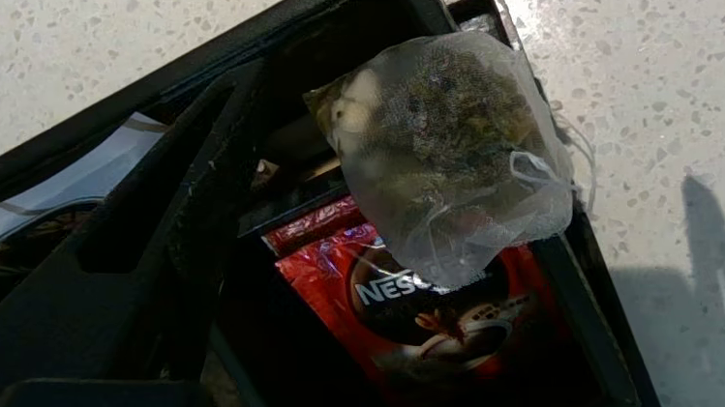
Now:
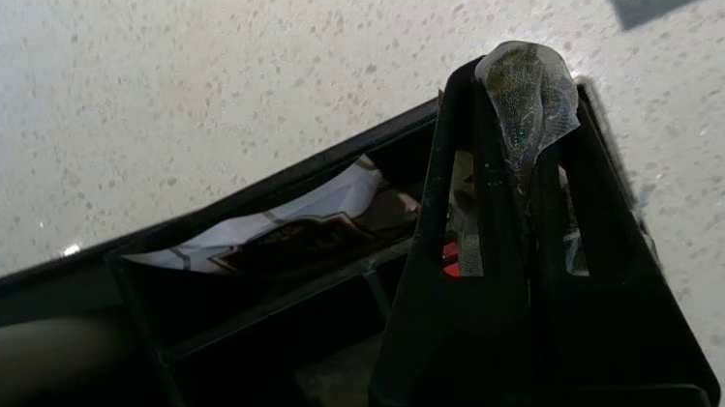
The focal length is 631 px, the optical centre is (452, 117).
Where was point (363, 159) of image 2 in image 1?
[138, 118]
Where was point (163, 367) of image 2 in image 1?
out of view
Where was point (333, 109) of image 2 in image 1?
[177, 38]
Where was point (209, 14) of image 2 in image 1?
out of view
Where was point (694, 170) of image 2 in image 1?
[632, 95]
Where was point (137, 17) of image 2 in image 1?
out of view
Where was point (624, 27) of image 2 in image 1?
out of view
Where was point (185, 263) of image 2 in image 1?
out of view
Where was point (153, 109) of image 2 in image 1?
out of view
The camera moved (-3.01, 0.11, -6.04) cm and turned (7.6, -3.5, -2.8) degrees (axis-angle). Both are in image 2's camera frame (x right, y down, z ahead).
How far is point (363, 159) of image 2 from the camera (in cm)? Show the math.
Match in image 1: (138, 118)
Lens distortion: small
Without the rotation = (138, 118) rotated by (-7.6, 3.5, 2.8) degrees = (181, 187)
Disparity in x = 181 - 363 = -182 px
Pixels from centre = 181 - 452 = -271 px
Depth = (focal length · move right - pixels from centre · move ahead) / disparity = (631 · (-3.01) - (-271) · (-6.04)) / (-182) = (-1899.31 - 1636.84) / (-182) = -3536.15 / (-182) = 19.4 cm
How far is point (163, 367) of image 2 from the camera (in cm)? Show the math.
Match in image 1: out of view, so can't triangulate
Depth by eye ≈ 20.8 cm
